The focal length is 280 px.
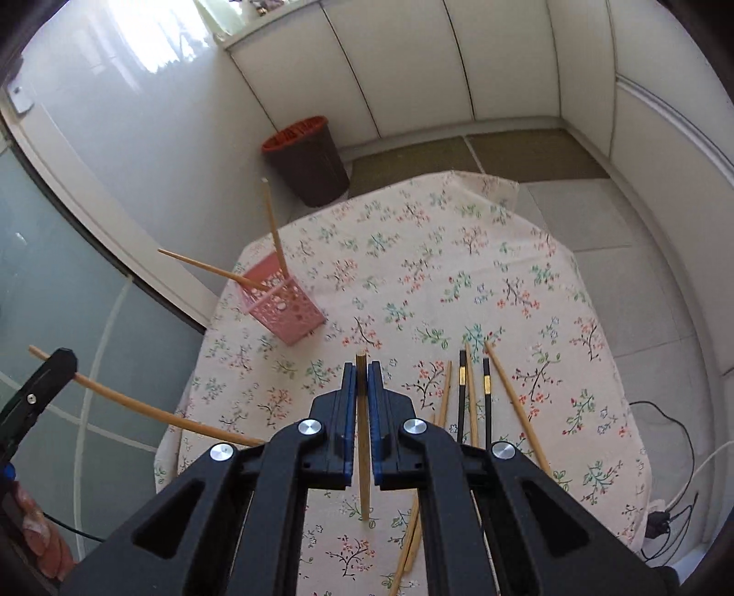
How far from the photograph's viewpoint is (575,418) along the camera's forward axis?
21.2cm

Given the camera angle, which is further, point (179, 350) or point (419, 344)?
point (179, 350)

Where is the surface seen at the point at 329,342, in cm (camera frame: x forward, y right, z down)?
(37.6, -4.4, 5.3)

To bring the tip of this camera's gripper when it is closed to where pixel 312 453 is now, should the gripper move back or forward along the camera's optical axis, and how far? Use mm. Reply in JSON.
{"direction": "back", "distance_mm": 59}

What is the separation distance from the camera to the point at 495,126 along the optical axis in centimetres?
92.4

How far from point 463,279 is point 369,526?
318mm

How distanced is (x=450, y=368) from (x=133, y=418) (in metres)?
0.482

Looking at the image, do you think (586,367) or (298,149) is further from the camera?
(298,149)

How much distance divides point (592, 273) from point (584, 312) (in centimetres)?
40.8

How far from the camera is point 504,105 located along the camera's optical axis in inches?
32.16

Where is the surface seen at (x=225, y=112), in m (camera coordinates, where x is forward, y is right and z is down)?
(0.716, -0.465, -0.649)

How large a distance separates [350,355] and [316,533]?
229mm

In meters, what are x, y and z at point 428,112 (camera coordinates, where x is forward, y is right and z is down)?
(0.912, 0.261, -0.754)

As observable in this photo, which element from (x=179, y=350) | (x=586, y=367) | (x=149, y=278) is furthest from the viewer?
(x=179, y=350)

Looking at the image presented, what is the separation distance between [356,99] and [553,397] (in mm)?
1122

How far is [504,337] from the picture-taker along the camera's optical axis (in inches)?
11.52

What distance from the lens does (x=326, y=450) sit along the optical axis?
7.1 centimetres

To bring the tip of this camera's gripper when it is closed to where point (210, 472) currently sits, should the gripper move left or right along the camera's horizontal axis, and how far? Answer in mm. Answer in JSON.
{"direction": "left", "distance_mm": 40}

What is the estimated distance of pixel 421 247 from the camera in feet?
1.334

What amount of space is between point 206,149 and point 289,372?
2.362 ft

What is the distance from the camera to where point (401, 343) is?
1.109 feet

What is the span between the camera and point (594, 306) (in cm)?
48.8

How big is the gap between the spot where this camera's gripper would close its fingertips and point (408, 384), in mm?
193

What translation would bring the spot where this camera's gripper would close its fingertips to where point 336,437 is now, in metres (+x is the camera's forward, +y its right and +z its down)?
(-0.054, -0.009, 0.003)

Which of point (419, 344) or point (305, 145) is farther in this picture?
point (305, 145)

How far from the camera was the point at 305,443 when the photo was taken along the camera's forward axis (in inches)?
2.81

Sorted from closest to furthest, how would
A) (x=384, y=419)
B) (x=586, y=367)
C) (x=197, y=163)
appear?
1. (x=384, y=419)
2. (x=586, y=367)
3. (x=197, y=163)
